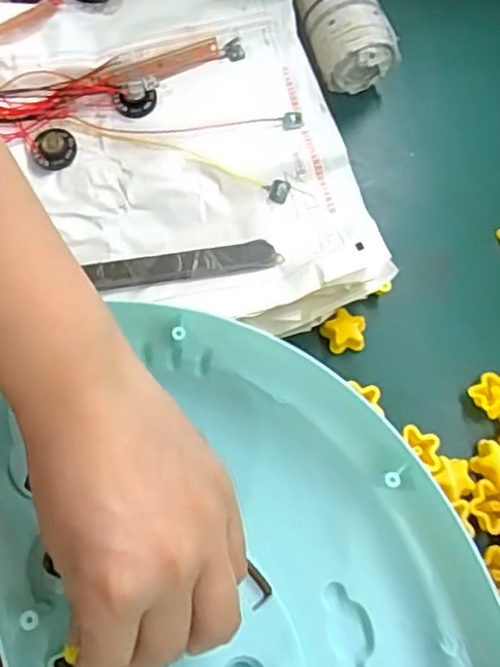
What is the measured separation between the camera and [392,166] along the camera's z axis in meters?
0.45

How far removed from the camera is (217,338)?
29.9 cm

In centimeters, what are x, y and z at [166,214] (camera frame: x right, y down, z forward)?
(-5.1, -7.4, 39.2)

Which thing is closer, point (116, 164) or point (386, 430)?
point (386, 430)

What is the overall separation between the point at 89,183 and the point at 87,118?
0.144 ft

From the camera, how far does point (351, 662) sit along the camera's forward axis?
0.29 metres

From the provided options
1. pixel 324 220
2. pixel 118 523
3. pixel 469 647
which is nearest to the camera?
pixel 118 523

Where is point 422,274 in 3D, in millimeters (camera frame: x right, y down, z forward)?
(111, -39, 429)

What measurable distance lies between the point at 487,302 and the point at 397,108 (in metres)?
0.15

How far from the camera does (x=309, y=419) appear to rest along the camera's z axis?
0.995ft

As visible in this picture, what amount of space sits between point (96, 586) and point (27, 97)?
0.30 m

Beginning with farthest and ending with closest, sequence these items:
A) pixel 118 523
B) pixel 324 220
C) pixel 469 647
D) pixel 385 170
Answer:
pixel 385 170, pixel 324 220, pixel 469 647, pixel 118 523

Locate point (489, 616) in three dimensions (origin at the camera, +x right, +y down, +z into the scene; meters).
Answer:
(0.099, 0.118, 0.286)

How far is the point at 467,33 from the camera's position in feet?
1.57

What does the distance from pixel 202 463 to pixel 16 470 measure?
0.327 feet

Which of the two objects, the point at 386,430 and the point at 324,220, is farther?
the point at 324,220

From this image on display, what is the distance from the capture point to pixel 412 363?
40.2cm

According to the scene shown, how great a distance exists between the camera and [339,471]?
0.30 m

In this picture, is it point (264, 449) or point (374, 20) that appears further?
point (374, 20)

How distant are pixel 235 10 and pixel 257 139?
0.314 feet

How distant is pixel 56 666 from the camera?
28.7 centimetres

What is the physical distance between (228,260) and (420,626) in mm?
206

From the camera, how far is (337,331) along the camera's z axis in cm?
38.5
